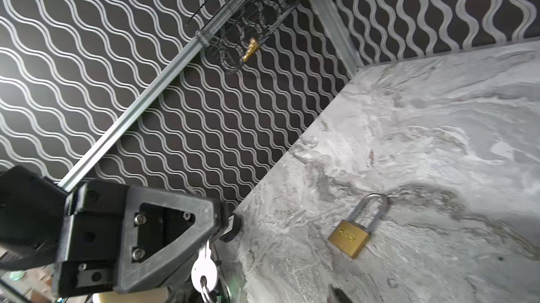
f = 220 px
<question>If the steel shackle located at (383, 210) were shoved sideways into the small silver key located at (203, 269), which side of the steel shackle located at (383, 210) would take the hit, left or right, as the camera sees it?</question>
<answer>left</answer>
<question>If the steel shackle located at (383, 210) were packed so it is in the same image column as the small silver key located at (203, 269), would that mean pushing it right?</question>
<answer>no</answer>
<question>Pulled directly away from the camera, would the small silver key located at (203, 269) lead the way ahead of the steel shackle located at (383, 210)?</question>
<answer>no</answer>
